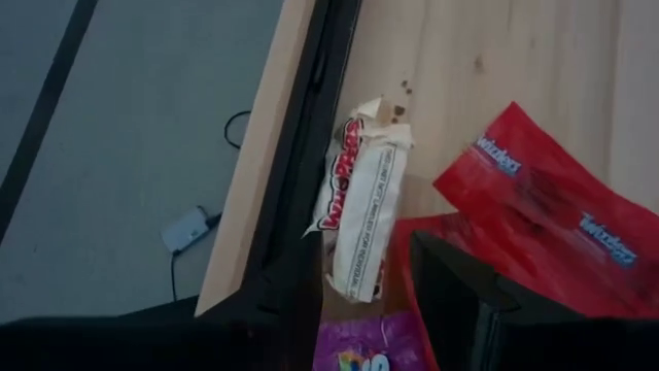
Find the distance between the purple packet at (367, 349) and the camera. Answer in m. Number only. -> 0.129
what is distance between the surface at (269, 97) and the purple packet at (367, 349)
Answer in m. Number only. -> 0.115
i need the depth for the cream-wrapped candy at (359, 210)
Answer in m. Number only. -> 0.132
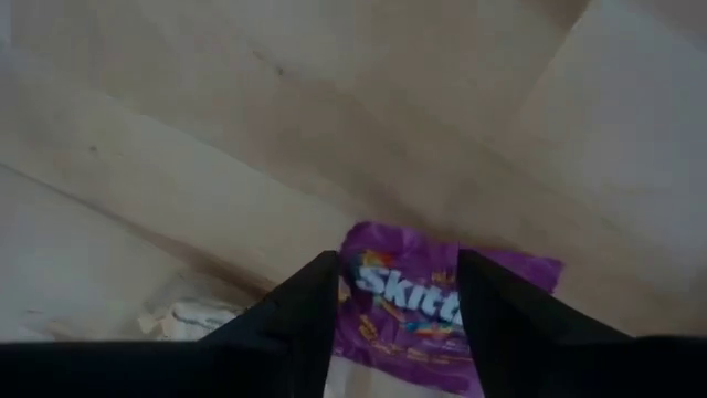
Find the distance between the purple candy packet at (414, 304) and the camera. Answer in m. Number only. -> 0.119
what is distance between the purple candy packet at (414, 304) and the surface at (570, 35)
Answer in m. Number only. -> 0.090
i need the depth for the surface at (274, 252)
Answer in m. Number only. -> 0.135
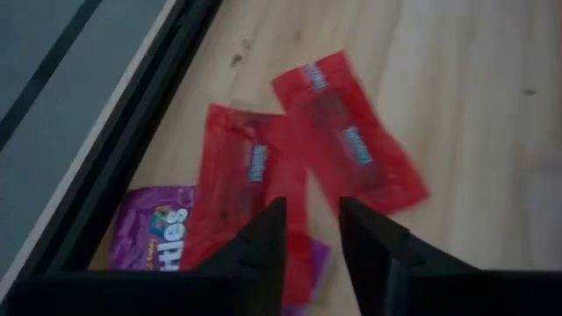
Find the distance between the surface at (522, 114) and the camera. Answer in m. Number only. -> 0.186
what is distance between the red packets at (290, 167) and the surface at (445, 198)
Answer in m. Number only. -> 0.095
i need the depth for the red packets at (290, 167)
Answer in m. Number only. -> 0.171
